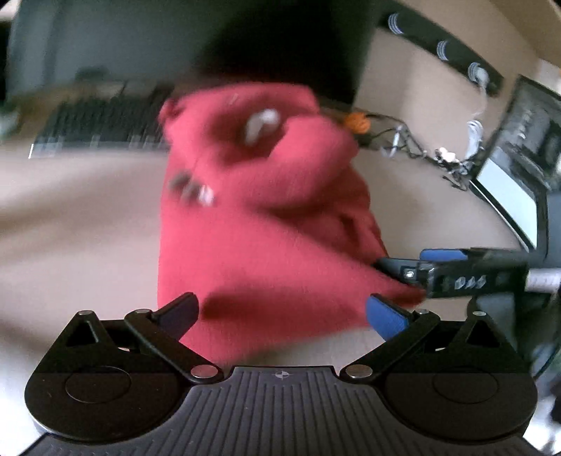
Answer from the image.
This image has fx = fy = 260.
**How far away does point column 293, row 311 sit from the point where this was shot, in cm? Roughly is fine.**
Approximately 15 cm.

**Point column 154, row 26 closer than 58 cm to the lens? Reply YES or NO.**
YES.

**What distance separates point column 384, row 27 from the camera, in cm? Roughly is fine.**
Approximately 42 cm.

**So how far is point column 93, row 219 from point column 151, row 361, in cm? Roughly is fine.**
Approximately 23 cm.

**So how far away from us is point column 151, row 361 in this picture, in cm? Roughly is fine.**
Approximately 6 cm.

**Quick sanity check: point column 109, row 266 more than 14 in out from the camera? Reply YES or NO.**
NO.

